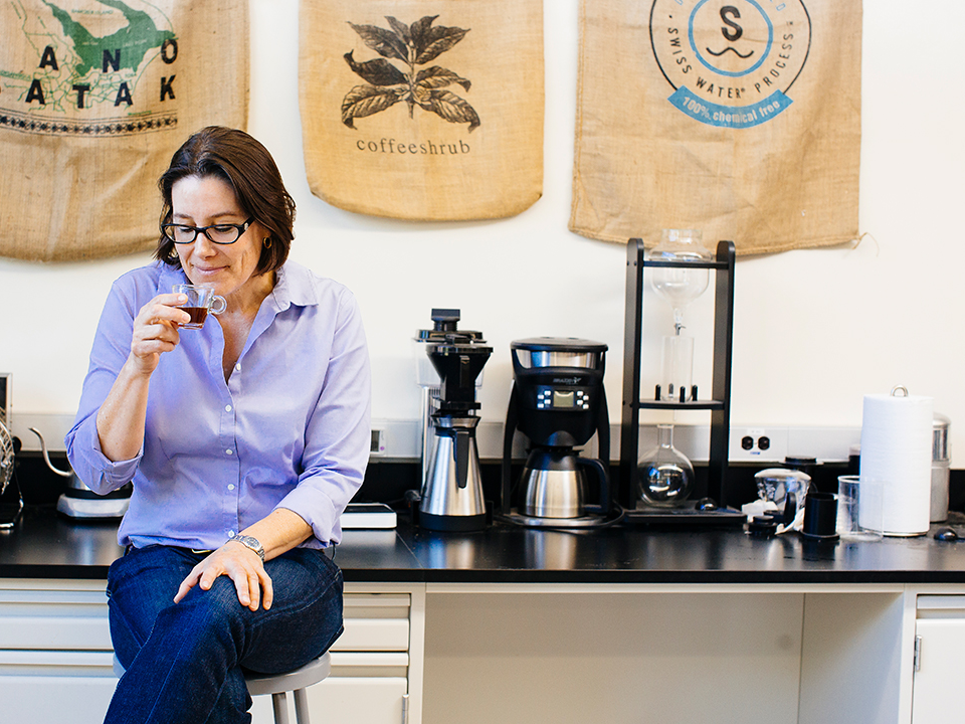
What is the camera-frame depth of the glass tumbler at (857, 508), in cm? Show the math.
Opposite edges: (859, 476), (859, 540)
Actual size parallel to the image plane ≈ 16.0 cm
Apparent size = 540 - 476 = 64 px
Focal length ≈ 930 px
Distance from the camera = focal length * actual size / apparent size = 930 * 16.0 / 64 = 232.5 cm
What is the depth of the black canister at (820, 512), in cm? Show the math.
Opposite edges: (819, 492), (819, 538)
Actual size parallel to the image plane ≈ 10.9 cm
Apparent size = 538 - 492 = 46 px
Distance from the camera = focal length * actual size / apparent size = 930 * 10.9 / 46 = 220.4 cm
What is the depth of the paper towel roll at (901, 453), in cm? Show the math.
Opposite edges: (901, 387), (897, 536)
Actual size parallel to the image plane ≈ 35.7 cm
Apparent size = sqrt((901 - 897)^2 + (536 - 387)^2) = 149 px
Distance from the camera = focal length * actual size / apparent size = 930 * 35.7 / 149 = 222.8 cm
